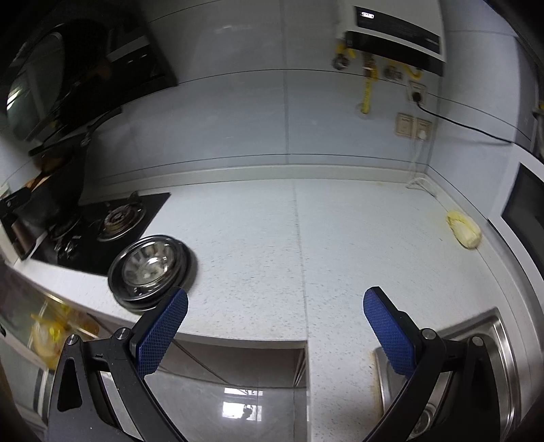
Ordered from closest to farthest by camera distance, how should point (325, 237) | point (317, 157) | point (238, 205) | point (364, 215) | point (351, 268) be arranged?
point (351, 268) → point (325, 237) → point (364, 215) → point (238, 205) → point (317, 157)

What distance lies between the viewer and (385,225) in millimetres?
453

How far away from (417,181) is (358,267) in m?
0.505

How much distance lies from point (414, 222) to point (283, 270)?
378 millimetres

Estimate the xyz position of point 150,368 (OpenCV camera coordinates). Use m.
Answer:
(-0.052, 0.059, 0.062)

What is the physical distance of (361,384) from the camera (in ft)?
0.655

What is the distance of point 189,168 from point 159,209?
18.2 centimetres

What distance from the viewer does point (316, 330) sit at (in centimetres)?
27.4

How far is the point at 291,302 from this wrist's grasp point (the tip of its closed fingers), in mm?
204

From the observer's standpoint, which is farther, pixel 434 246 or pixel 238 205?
pixel 238 205

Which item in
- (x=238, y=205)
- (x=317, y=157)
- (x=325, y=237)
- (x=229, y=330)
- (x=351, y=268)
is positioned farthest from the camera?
(x=317, y=157)

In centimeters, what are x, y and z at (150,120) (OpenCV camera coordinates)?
(-40.1, -35.6, 52.9)

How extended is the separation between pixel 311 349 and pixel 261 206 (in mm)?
369

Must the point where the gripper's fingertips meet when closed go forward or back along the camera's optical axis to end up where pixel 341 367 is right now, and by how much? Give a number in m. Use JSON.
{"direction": "forward", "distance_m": 0.096}

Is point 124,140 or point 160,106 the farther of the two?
point 124,140

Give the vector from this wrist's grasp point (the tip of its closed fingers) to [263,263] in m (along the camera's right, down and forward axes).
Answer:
(-0.019, 0.026, 0.254)

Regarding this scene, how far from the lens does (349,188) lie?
595mm

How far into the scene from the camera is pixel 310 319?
0.952 ft

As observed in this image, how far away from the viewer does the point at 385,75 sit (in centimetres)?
41.9

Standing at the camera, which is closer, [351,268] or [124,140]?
[351,268]

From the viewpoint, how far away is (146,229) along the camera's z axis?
1.593ft

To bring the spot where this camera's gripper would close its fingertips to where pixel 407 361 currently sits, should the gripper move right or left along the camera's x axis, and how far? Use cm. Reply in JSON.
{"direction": "right", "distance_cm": 5.2}

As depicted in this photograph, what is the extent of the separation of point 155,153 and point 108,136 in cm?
23.6

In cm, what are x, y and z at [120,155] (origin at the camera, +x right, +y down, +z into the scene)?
(-57.5, -27.9, 59.9)

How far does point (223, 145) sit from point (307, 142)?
0.258 m

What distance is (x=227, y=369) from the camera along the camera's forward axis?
0.500 metres

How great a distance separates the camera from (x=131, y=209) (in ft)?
1.711
